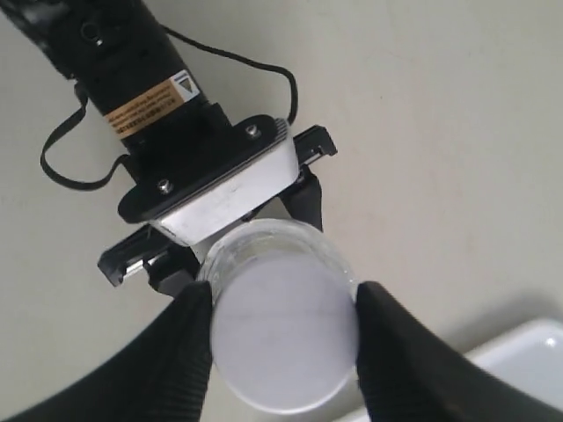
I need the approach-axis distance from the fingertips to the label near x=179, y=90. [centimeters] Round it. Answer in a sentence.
Along where the gripper points, the separation between its tips and the label near x=179, y=90 is 15 cm.

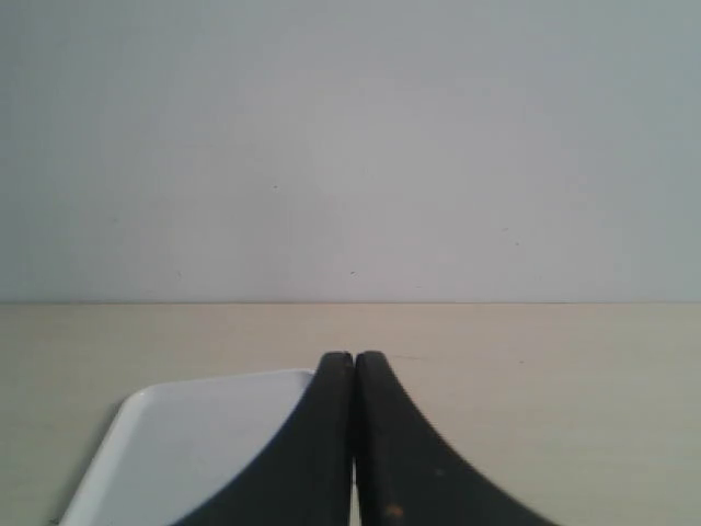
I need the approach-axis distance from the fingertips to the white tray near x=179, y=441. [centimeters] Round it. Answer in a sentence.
Along where the gripper points, the separation between its tips and the white tray near x=179, y=441 is 29 cm.

